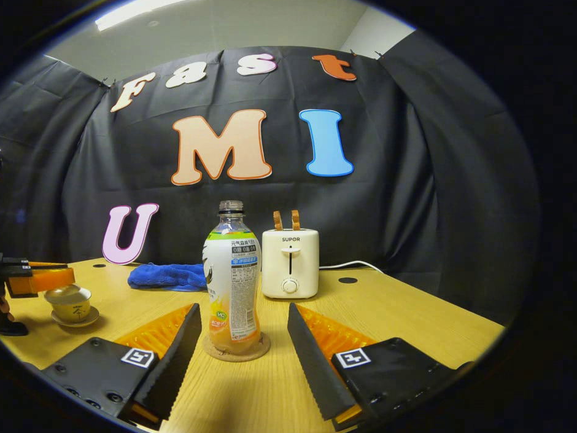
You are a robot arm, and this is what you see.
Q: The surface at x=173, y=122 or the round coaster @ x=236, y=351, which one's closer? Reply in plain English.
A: Of the round coaster @ x=236, y=351 and the surface at x=173, y=122, nearest the camera position is the round coaster @ x=236, y=351.
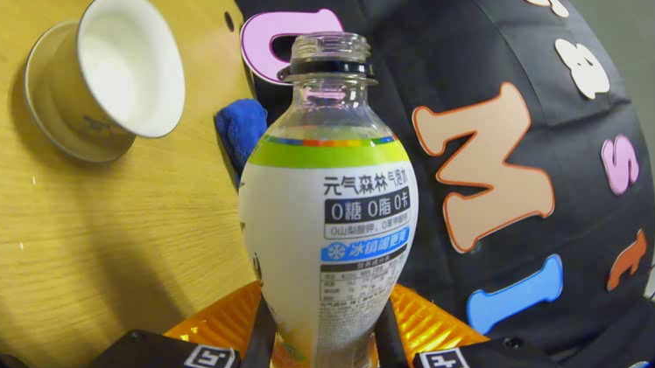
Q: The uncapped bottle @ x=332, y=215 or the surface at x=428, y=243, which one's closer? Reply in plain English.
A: Of the surface at x=428, y=243 and the uncapped bottle @ x=332, y=215, nearest the camera position is the uncapped bottle @ x=332, y=215.
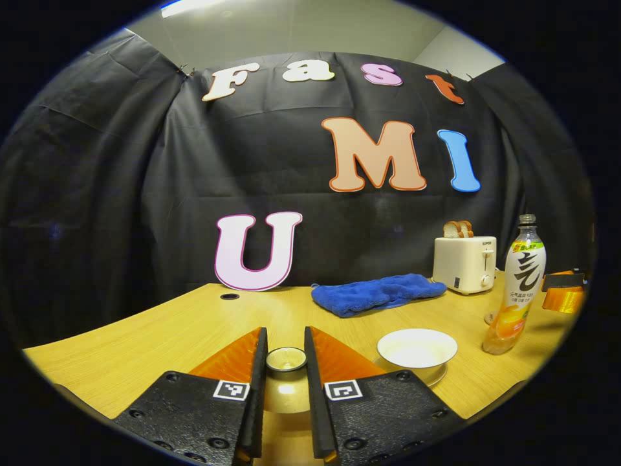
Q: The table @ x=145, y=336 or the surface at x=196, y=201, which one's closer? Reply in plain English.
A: Of the surface at x=196, y=201 and the table @ x=145, y=336, nearest the camera position is the table @ x=145, y=336.
